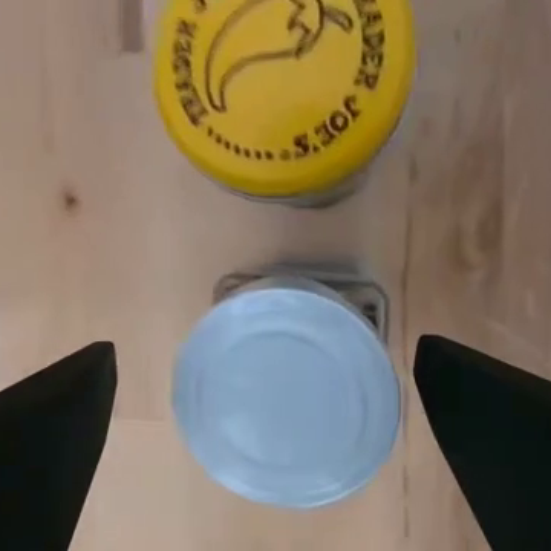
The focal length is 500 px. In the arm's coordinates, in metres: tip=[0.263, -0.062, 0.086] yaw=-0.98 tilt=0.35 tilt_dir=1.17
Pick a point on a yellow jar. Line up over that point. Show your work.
Yellow jar: pixel (283, 92)
Going straight down, the gripper lands at: (268, 366)
Error right in the image: about 0.005 m
Error up in the image: about 0.054 m
Image right, in the arm's axes = (cos(yaw), sin(yaw)) = (cos(-0.98), sin(-0.98)) = (0.557, -0.830)
Image up, in the arm's axes = (-sin(yaw), cos(yaw)) = (0.830, 0.557)
Move = error right * image right + error up * image up = 0.005 * (0.557, -0.830) + 0.054 * (0.830, 0.557) = (0.048, 0.026) m
Target = tip + move = (0.263, -0.062) + (0.048, 0.026) = (0.311, -0.036) m
Distance to move = sqrt(0.048^2 + 0.026^2) = 0.055 m
Already lined up (within 0.02 m)? 0.055 >= 0.02, so no
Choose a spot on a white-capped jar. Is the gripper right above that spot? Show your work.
White-capped jar: pixel (288, 389)
Going straight down, the gripper lands at: (268, 366)
Error right in the image: about 0.005 m
Error up in the image: about -0.001 m
Image right, in the arm's axes = (cos(yaw), sin(yaw)) = (cos(-0.98), sin(-0.98)) = (0.557, -0.830)
Image up, in the arm's axes = (-sin(yaw), cos(yaw)) = (0.830, 0.557)
Move = error right * image right + error up * image up = 0.005 * (0.557, -0.830) + (-0.001) * (0.830, 0.557) = (0.002, -0.005) m
Target = tip + move = (0.263, -0.062) + (0.002, -0.005) = (0.265, -0.067) m
Distance to move = sqrt(0.002^2 + (-0.005)^2) = 0.005 m
Lined up (within 0.02 m)? 0.005 < 0.02, so yes
